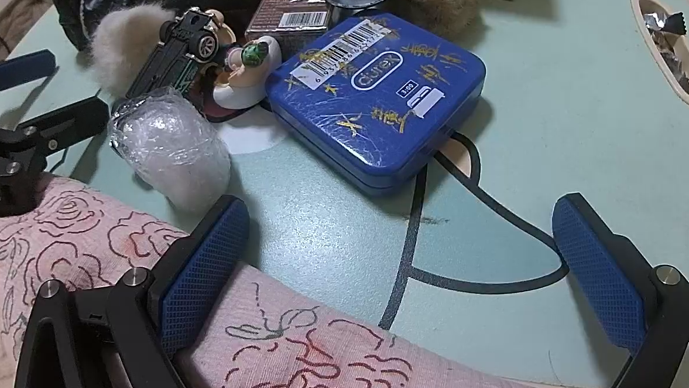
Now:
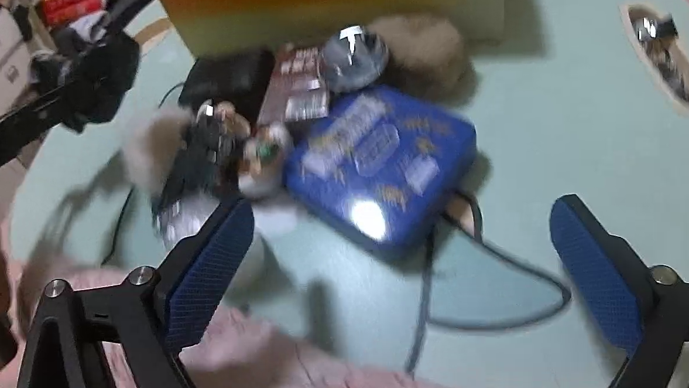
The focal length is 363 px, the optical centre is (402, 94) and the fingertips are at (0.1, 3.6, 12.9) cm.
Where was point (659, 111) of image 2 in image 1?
[662, 98]
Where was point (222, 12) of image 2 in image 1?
out of view
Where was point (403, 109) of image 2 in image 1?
[408, 36]
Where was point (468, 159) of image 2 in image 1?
[474, 100]
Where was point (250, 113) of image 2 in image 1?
[238, 25]
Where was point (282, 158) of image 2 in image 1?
[268, 69]
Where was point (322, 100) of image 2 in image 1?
[321, 16]
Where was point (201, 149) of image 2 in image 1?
[179, 48]
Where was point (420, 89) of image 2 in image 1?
[426, 25]
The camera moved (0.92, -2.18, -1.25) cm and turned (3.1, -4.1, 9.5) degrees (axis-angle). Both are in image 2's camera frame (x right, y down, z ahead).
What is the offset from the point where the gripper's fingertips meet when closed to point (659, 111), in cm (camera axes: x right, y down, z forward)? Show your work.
Same point in image 1: (662, 98)
Lens distortion: too large to triangulate
Depth by eye ≈ 14.5 cm
Right of the camera ≈ 12.6 cm
Down from the camera ≈ 0.8 cm
From the fingertips = (right, down, depth) - fingertips = (12.6, 0.8, 14.5) - (0.1, 3.6, 12.9) = (12.5, -2.8, 1.6) cm
Is that point where the fingertips would close? no
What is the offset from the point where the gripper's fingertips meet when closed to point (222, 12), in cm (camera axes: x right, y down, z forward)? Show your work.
Same point in image 1: out of view, so can't triangulate
Depth by eye ≈ 20.9 cm
Right of the camera ≈ -11.6 cm
Down from the camera ≈ -5.3 cm
From the fingertips = (right, down, depth) - fingertips = (-11.6, -5.3, 20.9) - (0.1, 3.6, 12.9) = (-11.7, -8.9, 8.0) cm
Is that point where the fingertips would close? no
